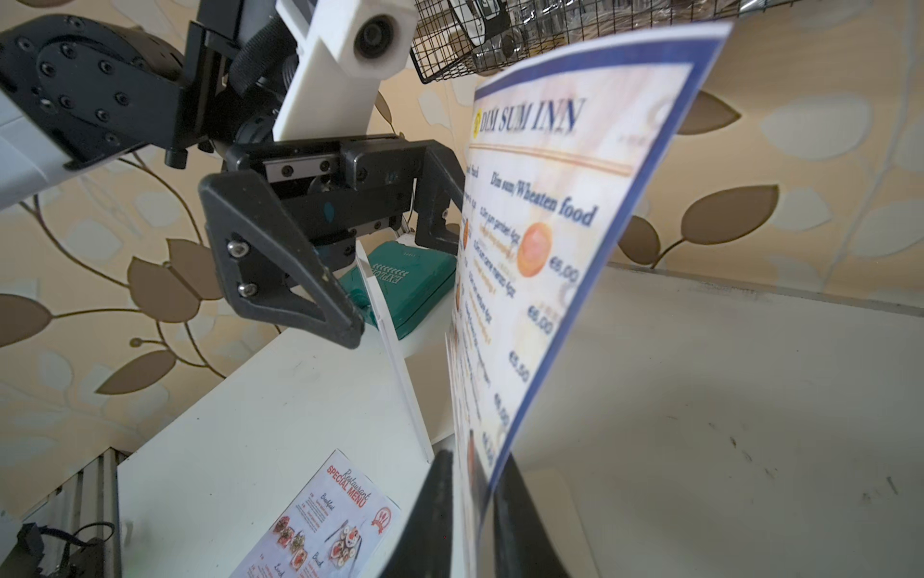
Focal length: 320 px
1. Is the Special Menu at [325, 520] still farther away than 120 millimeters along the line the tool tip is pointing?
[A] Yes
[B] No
A
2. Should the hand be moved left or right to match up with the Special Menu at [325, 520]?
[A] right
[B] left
B
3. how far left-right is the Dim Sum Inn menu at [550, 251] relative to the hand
right: 1.5 centimeters
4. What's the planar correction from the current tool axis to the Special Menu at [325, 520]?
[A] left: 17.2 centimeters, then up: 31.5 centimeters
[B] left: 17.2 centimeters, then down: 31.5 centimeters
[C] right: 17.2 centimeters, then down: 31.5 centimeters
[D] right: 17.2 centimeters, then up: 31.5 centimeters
B
